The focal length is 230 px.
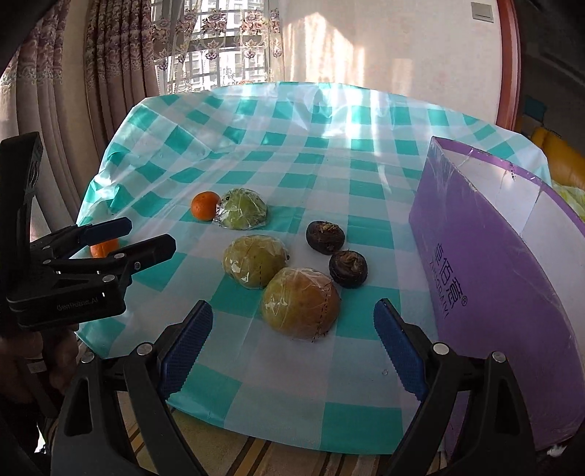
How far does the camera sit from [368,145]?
0.503 meters

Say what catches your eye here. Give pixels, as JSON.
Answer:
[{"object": "purple open-topped box", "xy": [490, 256]}]

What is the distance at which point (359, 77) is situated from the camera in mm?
906

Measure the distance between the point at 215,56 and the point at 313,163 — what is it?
3.837 ft

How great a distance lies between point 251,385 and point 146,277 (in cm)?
16.6

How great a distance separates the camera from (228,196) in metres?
0.264

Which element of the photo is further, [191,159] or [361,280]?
[191,159]

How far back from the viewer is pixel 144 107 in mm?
375

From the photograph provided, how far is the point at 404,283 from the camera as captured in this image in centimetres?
20.2

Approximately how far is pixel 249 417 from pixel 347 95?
685mm

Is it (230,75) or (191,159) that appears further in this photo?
(230,75)

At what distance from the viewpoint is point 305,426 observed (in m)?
0.111

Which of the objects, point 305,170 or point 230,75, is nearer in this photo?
point 305,170

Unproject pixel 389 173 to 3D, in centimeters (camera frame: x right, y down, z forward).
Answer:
(18.9, -13.9, 40.5)

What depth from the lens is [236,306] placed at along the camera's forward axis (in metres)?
0.188

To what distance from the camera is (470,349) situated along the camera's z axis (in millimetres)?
99

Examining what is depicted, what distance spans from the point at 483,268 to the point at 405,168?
0.395 m

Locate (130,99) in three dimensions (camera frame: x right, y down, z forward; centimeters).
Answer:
(-72.7, -64.0, 64.7)
